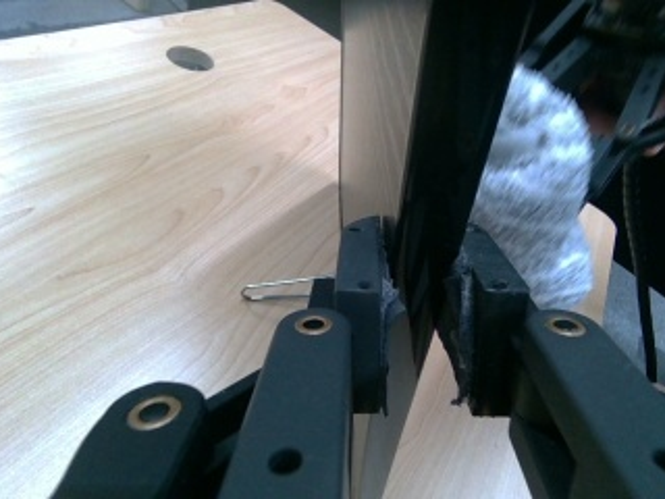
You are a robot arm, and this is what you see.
Operator: Between the spot at [562, 335] and the spot at [50, 129], which is nearer the lens?
Robot: the spot at [562, 335]
Operator: What distance separates the spot at [107, 263] from the camera? Roughly is fine.
Robot: roughly 31 cm
Operator: Distance of the spot at [77, 177] from the lens? Roughly is fine.
Robot: roughly 35 cm
Operator: Guess how far the spot at [59, 317] is from the lens. Roughly is fine.
Robot: roughly 27 cm
Operator: Compute the norm of the vector from the spot at [77, 177] to the spot at [562, 335]. Roughly is fine.
Robot: roughly 36 cm
Operator: For this image, determine the depth of the spot at [192, 283]. Roughly is fine.
Robot: roughly 32 cm
Operator: From this vantage point, how far off is the spot at [603, 348]? Roughly is fine.
Robot: roughly 7 cm
